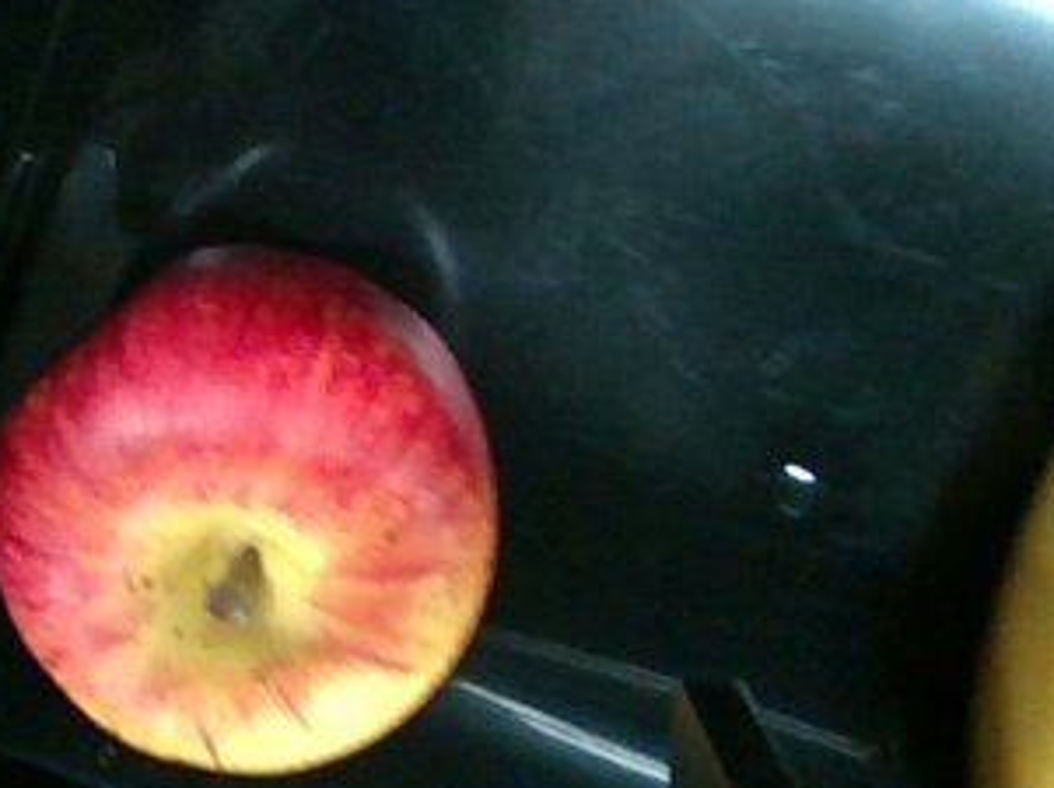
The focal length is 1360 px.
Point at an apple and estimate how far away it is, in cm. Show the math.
Location: (243, 530)
Opposite edges: (57, 685), (451, 354)
Apparent span = √((451 - 57)² + (685 - 354)²) = 515 px
True span ≈ 7.2 cm
Depth = focal length · true span / apparent span = 1360 · 7.2 / 515 = 19.0 cm
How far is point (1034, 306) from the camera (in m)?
0.233
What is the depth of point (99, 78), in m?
0.230
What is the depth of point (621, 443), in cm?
24.3
